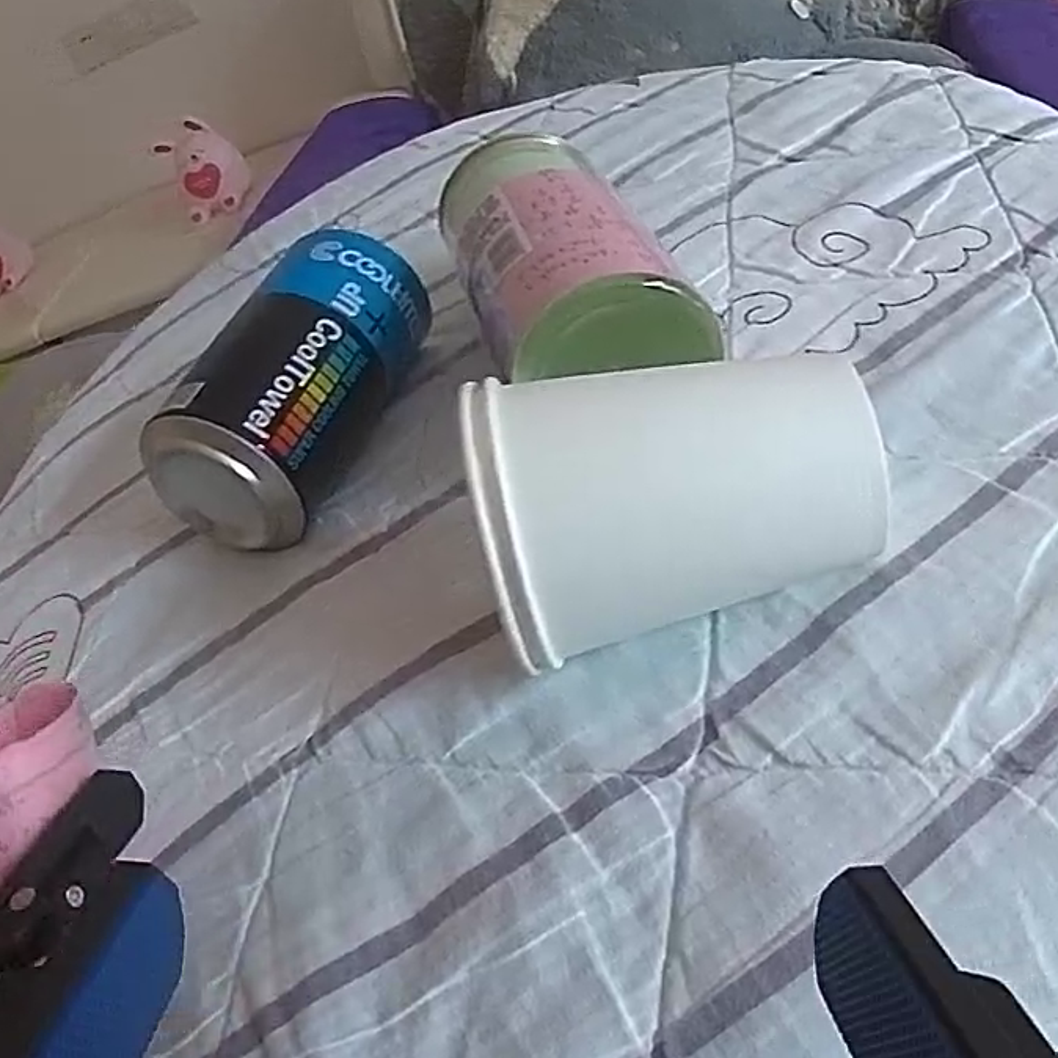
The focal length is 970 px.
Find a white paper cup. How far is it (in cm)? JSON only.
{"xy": [655, 496], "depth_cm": 20.6}
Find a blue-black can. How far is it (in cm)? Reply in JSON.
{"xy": [289, 390], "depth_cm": 30.1}
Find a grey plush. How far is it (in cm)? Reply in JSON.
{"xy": [682, 8], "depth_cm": 82.1}
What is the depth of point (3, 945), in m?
0.184
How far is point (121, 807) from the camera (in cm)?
22.6
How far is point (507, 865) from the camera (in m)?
0.219
